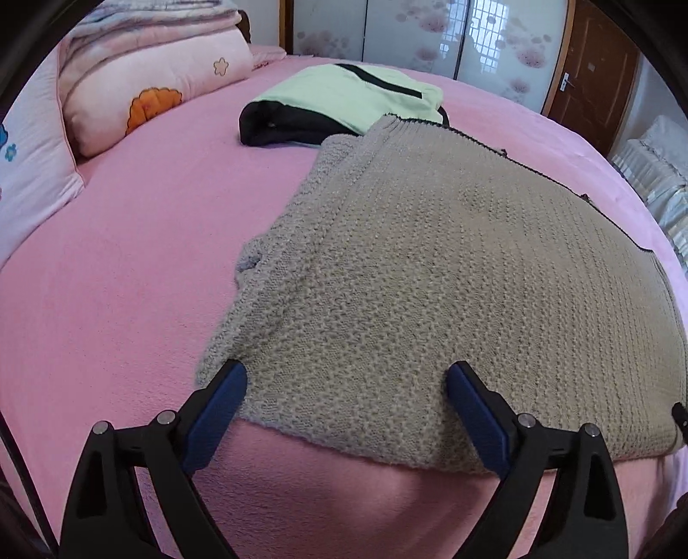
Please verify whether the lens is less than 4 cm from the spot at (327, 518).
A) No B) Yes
A) No
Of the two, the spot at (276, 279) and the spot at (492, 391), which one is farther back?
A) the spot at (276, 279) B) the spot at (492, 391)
A) the spot at (276, 279)
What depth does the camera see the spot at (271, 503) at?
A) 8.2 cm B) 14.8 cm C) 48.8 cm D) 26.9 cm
A) 8.2 cm
